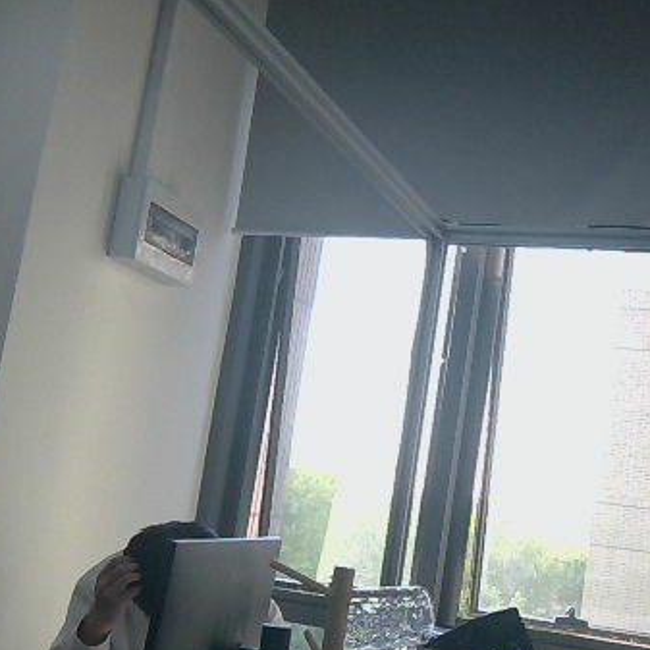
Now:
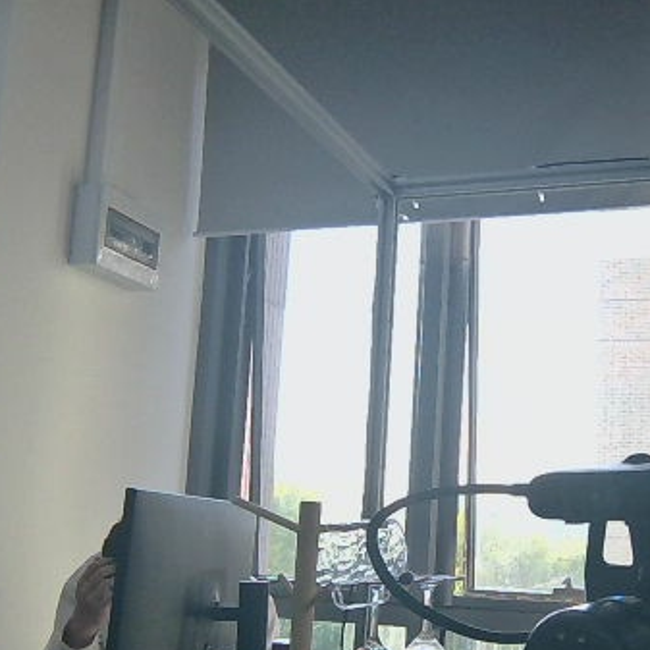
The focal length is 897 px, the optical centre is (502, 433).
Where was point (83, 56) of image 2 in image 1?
[139, 51]
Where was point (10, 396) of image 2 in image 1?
[39, 386]
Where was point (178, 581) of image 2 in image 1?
[205, 626]
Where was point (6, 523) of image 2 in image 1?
[25, 511]
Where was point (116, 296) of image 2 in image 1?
[150, 290]
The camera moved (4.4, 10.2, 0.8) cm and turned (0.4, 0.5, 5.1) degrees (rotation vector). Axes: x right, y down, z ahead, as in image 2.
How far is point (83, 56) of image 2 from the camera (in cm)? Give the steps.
Match in image 1: (139, 51)
Lens distortion: small
With the camera's turn undone = (139, 51) rotated by (-0.4, -0.5, -5.1) degrees = (99, 91)
Shift in y = 91 - 56 = 35 px
Pixels from centre = 91 - 433 = -342 px
Depth = (focal length × move down - pixels from centre × move ahead) / shift = (897 × 10.2 - (-342) × 0.8) / 35 = (9149.4 - (-273.6)) / 35 = 9423 / 35 = 269.2 cm
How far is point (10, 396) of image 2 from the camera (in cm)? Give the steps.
Match in image 1: (39, 386)
Lens distortion: small
With the camera's turn undone = (39, 386) rotated by (-0.4, -0.5, -5.1) degrees = (27, 434)
Shift in y = 434 - 396 = 38 px
Pixels from centre = 434 - 433 = 1 px
Depth = (focal length × move down - pixels from centre × move ahead) / shift = (897 × 10.2 - 1 × 0.8) / 38 = (9149.4 - 0.8) / 38 = 9148.6 / 38 = 240.8 cm
